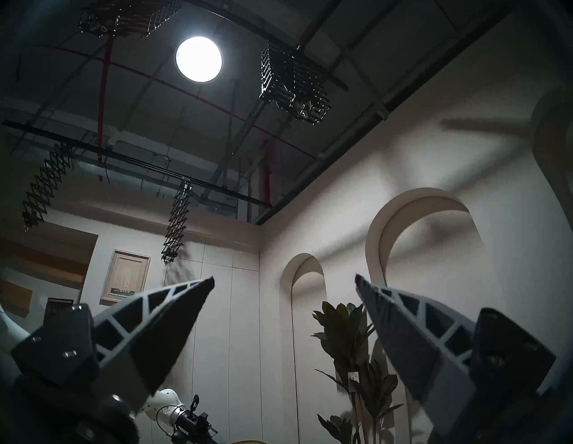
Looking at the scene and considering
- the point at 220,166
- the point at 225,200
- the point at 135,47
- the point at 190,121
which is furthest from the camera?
the point at 225,200

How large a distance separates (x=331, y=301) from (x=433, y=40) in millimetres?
3175

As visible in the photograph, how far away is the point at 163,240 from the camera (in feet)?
8.230

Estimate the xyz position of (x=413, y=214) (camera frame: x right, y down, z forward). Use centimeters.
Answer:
(103.5, -6.7, 166.0)

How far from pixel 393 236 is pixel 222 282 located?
202.7 centimetres

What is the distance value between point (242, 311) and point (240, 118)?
10.364 feet

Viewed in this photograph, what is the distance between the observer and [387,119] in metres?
1.881

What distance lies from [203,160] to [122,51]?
8.442 ft

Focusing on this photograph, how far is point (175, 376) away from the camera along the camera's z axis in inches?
76.47

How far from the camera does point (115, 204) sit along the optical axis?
2.333 meters

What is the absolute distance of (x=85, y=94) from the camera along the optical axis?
10.145 feet

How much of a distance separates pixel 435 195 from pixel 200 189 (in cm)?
484.8

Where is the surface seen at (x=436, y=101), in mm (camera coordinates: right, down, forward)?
(1189, -946, 1487)

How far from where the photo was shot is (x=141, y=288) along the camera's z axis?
2.139 m

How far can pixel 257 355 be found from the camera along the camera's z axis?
2.522 m

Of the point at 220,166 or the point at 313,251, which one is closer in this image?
the point at 313,251

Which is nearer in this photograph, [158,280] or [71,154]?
[158,280]

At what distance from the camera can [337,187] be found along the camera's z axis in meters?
2.225

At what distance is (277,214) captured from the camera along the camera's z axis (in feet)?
10.296

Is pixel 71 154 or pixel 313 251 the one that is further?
pixel 71 154

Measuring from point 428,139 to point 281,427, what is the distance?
296.1cm

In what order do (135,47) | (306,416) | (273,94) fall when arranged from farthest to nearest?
(135,47), (306,416), (273,94)

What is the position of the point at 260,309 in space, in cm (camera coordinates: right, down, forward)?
(-30.2, 114.0, 281.9)
